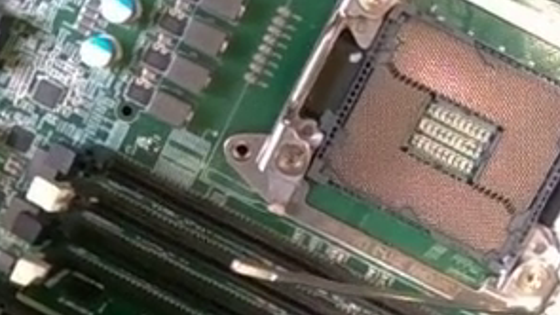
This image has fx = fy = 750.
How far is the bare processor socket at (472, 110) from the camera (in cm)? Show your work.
Actual span ≈ 7.6 cm
Edges: (393, 272), (521, 13)
Apparent span = √((521 - 393)² + (272 - 13)²) = 289 px
Distance from the camera = focal length × actual span / apparent span = 750 × 7.6 / 289 = 19.7 cm
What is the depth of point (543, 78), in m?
0.193
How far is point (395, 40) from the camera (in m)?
0.193
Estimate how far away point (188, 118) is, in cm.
20.0
